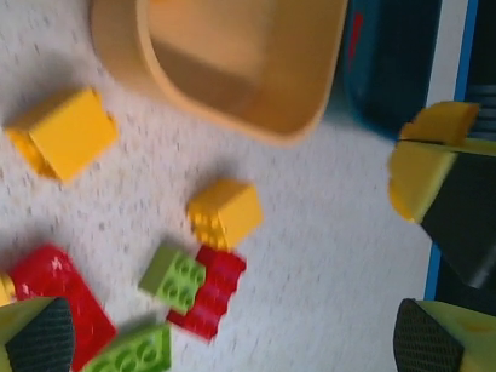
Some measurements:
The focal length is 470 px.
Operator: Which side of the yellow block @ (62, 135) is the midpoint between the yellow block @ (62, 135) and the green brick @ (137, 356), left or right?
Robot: Right
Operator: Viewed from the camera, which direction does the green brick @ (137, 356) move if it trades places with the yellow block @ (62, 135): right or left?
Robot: Left
